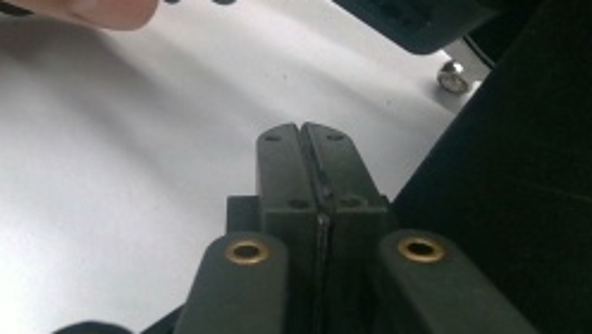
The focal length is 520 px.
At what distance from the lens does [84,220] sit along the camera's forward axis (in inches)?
5.08

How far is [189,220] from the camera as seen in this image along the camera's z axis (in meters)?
0.132

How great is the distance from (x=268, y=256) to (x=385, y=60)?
12.3 cm

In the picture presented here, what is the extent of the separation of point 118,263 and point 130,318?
1.4 cm

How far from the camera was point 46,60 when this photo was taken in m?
0.161

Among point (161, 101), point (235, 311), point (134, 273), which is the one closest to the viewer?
point (235, 311)

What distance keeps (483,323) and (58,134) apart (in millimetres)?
125

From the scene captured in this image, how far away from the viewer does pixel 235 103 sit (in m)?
0.156

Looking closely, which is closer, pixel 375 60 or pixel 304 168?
pixel 304 168

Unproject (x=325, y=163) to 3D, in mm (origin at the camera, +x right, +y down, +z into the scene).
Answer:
(5, -1, 89)

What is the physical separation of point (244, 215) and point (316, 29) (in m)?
0.113

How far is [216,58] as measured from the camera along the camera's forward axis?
0.549 ft

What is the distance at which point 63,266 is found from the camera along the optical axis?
4.79 inches

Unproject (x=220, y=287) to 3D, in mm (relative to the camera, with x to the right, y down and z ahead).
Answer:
(-9, 14, 62)

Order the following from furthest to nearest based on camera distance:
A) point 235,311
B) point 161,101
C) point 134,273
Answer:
point 161,101 → point 134,273 → point 235,311

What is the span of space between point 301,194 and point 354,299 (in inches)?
0.70

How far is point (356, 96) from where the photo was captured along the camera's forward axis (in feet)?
0.540

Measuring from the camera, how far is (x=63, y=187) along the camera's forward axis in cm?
13.4

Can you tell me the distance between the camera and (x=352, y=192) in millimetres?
82

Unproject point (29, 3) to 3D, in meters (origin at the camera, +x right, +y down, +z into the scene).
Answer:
(-0.050, -0.031, 0.092)

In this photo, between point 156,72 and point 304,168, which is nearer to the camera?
point 304,168

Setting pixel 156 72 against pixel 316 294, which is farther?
pixel 156 72
